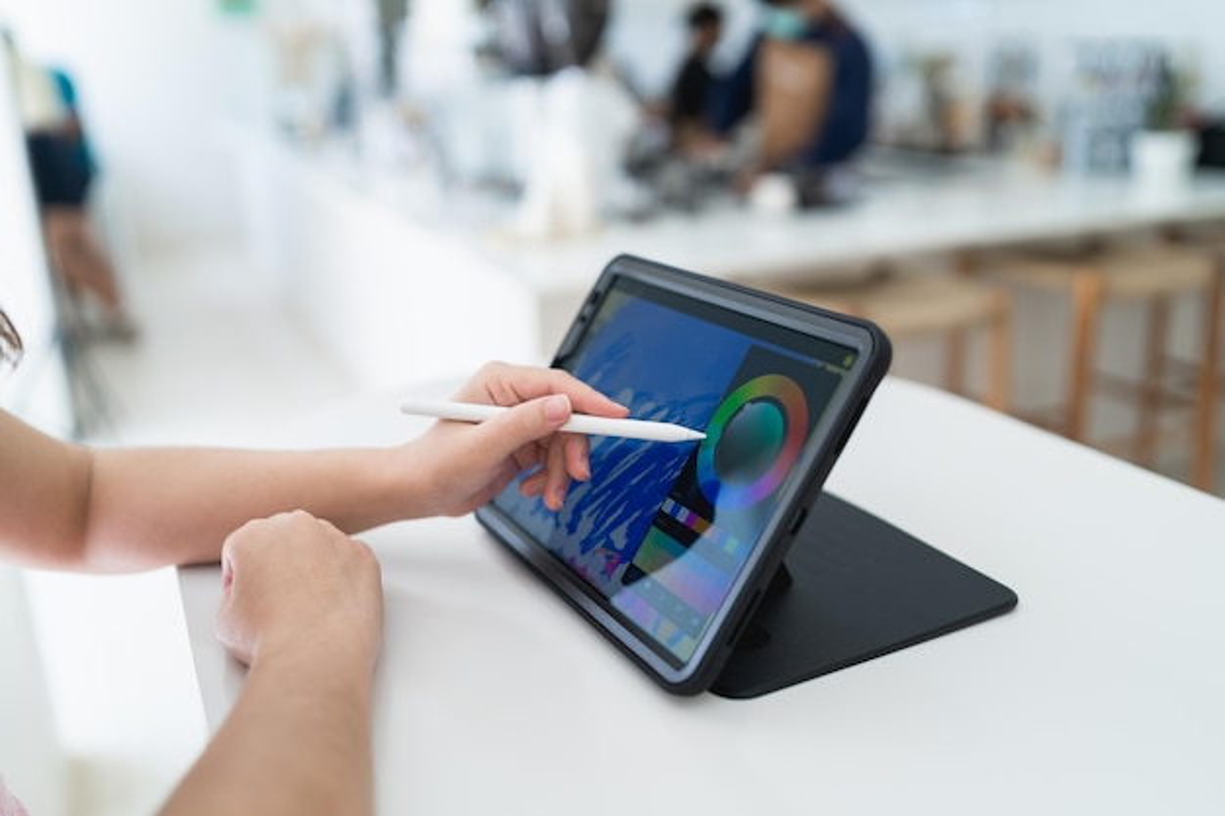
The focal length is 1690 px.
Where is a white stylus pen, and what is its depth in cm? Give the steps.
Location: (572, 427)
Opposite edges: (400, 408), (705, 435)
Span in pixels = √((705 − 400)² + (435 − 408)²) = 306 px
True span ≈ 15.3 cm
Distance from the camera = focal length × true span / span in pixels = 1690 × 15.3 / 306 = 84.5 cm
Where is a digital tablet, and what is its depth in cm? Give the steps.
Location: (705, 492)
Opposite edges: (619, 644), (760, 292)
Span in pixels = √((760 − 619)² + (644 − 292)²) = 379 px
True span ≈ 18.5 cm
Distance from the camera = focal length × true span / span in pixels = 1690 × 18.5 / 379 = 82.5 cm
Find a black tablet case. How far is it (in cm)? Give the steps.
Location: (852, 599)
Opposite edges: (711, 689), (961, 564)
Span in pixels = √((961 − 711)² + (689 − 564)²) = 280 px
True span ≈ 14.1 cm
Distance from the camera = focal length × true span / span in pixels = 1690 × 14.1 / 280 = 85.1 cm
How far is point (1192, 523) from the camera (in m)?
0.930
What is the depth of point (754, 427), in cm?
80.8
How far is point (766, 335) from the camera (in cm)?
82.7
